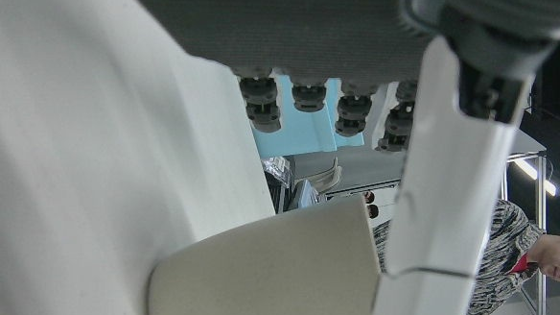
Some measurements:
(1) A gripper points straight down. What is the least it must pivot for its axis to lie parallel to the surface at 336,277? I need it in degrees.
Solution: 5
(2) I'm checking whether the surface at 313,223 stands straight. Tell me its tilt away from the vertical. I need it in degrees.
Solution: 6
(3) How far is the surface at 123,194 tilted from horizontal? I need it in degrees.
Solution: 0
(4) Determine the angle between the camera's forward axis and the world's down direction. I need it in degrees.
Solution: 81
